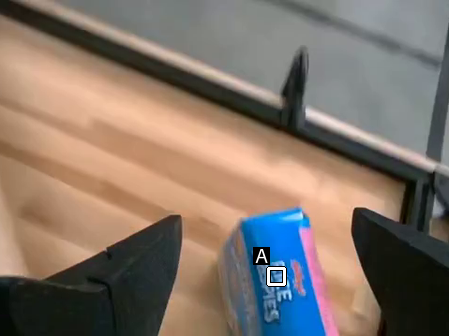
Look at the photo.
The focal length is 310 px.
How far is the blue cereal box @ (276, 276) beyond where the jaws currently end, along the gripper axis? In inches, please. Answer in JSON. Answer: {"value_in": 0.9}
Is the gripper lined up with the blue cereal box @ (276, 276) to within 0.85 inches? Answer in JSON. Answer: {"value": false}
